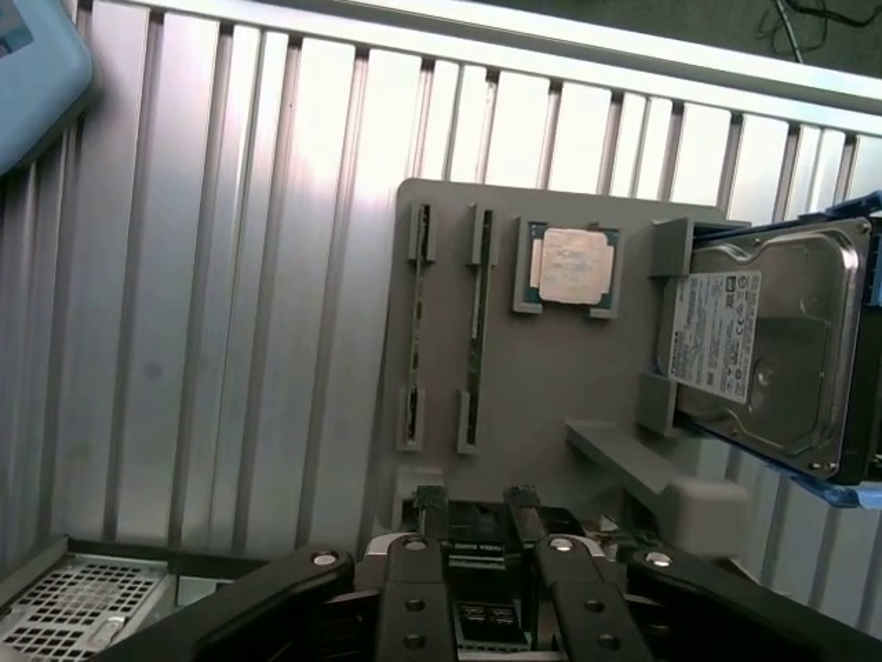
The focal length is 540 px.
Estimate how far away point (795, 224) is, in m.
0.231
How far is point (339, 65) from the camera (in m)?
0.324
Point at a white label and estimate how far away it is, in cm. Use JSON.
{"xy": [714, 313], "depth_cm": 27.8}
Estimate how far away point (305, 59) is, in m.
0.322
